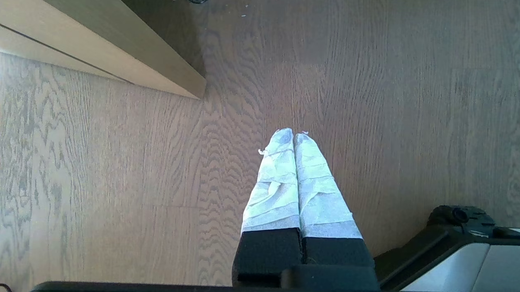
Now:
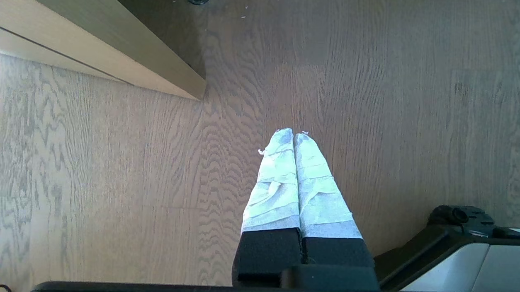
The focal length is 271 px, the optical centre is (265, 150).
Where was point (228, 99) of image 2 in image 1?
[228, 97]
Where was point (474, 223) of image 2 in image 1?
[475, 224]
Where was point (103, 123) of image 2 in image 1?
[103, 121]
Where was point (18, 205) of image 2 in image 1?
[17, 204]
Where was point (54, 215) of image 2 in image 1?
[53, 214]
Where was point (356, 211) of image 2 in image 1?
[356, 211]
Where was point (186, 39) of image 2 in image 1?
[186, 38]
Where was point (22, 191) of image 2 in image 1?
[22, 190]
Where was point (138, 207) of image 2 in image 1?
[138, 206]
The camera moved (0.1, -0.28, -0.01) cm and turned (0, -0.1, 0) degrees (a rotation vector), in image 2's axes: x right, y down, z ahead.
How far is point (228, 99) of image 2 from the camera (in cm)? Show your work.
Same point in image 1: (228, 97)
Lens distortion: small
Without the rotation = (228, 97) rotated by (0, 0.1, 0) degrees = (228, 97)
Shift in y = 97 - 99 = -2 px, too small to triangulate
Estimated depth ≈ 59.4 cm
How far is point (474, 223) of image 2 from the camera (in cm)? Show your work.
Same point in image 1: (475, 224)
Lens distortion: small
Without the rotation = (475, 224) rotated by (0, 0.1, 0) degrees = (476, 224)
Shift in x = 476 - 474 = 2 px, too small to triangulate
Estimated depth ≈ 47.0 cm
